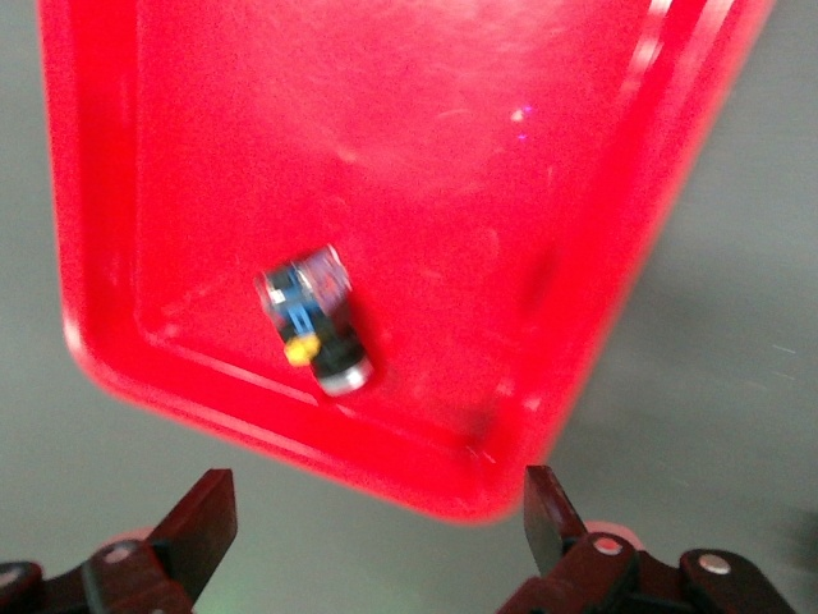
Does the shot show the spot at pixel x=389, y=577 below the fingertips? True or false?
True
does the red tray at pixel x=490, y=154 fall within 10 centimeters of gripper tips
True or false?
False
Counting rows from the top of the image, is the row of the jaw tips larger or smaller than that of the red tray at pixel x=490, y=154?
Larger
